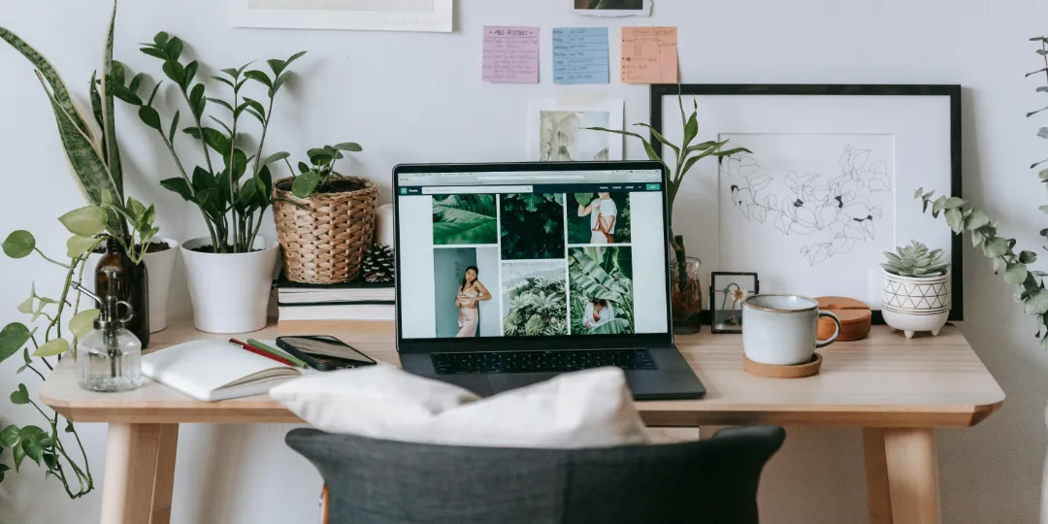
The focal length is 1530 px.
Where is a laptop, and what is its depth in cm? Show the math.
Position in the image: (536, 275)
Endpoints: (395, 247), (668, 298)
Size in pixels = √((668 - 395)² + (298 - 247)²) = 278 px
True size ≈ 37.7 cm
Depth = focal length · true size / size in pixels = 1530 · 37.7 / 278 = 207.5 cm
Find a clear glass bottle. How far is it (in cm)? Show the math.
Position in the image: (110, 348)
Endpoints: (109, 392), (114, 269)
Size in pixels = √((114 - 109)² + (392 - 269)²) = 123 px
True size ≈ 15.4 cm
Depth = focal length · true size / size in pixels = 1530 · 15.4 / 123 = 191.6 cm
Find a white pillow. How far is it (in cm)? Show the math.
Position in the image: (468, 413)
Endpoints: (270, 394), (638, 416)
Size in pixels = √((638 - 270)² + (416 - 394)²) = 369 px
True size ≈ 36.2 cm
Depth = focal length · true size / size in pixels = 1530 · 36.2 / 369 = 150.1 cm
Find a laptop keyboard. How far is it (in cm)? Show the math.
Position in the image: (540, 362)
Endpoints: (434, 364), (652, 359)
Size in pixels = √((652 - 434)² + (364 - 359)²) = 218 px
True size ≈ 28.6 cm
Depth = focal length · true size / size in pixels = 1530 · 28.6 / 218 = 200.7 cm
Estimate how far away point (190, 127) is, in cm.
219.7
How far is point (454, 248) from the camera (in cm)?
207.5
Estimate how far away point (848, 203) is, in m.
2.22
